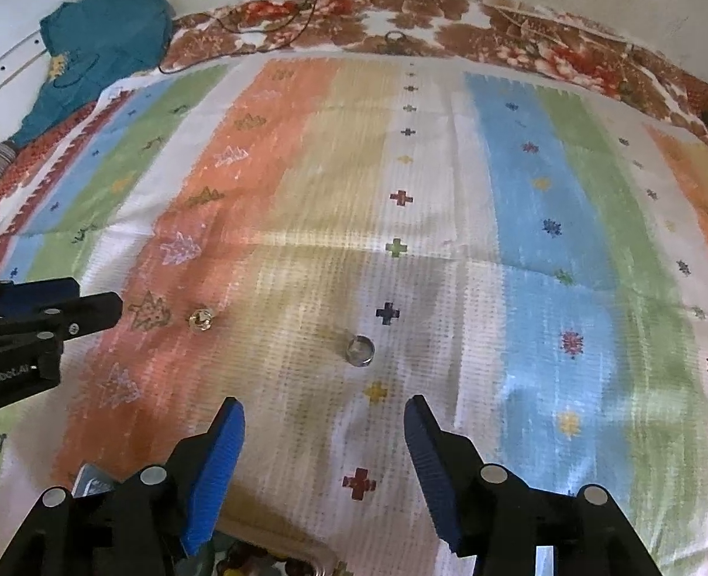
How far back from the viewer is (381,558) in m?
0.162

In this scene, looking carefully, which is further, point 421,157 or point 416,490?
point 421,157

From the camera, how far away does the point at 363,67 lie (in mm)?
484

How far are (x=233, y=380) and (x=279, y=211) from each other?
157mm

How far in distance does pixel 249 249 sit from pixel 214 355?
97 mm

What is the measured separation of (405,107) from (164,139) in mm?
316

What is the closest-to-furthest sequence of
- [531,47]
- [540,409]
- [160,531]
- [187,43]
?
1. [160,531]
2. [540,409]
3. [531,47]
4. [187,43]

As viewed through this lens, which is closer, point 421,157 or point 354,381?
point 354,381

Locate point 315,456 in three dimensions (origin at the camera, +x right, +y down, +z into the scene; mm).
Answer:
(-23, 103, 203)

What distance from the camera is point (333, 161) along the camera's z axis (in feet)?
1.146

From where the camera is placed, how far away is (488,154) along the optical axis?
351mm

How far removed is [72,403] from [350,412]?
224 millimetres

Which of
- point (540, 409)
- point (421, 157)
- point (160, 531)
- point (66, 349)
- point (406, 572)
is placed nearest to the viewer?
point (160, 531)

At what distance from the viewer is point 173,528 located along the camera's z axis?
2.22 inches

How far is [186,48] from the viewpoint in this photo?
24.11 inches

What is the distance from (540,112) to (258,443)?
1.717 ft

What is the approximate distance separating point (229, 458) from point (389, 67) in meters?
0.567

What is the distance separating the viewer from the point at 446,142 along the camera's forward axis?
0.361m

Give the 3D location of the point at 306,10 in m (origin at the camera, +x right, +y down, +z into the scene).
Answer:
(-0.093, -0.638, 0.638)

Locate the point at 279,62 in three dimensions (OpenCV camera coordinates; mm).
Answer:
(-116, -383, 511)

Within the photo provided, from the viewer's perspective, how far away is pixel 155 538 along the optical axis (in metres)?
0.050

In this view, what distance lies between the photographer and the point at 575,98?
1.492ft

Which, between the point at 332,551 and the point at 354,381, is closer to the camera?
the point at 332,551
